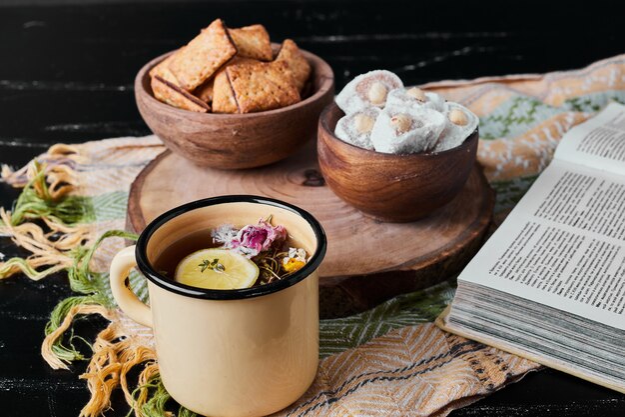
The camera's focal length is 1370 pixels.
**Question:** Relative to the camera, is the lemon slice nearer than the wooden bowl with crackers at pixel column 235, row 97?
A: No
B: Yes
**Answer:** B

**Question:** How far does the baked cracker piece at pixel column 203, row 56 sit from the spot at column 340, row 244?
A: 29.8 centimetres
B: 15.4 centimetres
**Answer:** B

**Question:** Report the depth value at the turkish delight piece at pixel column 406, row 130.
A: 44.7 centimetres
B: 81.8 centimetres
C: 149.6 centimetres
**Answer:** B

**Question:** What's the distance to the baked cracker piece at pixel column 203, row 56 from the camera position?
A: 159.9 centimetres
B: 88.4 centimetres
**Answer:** B

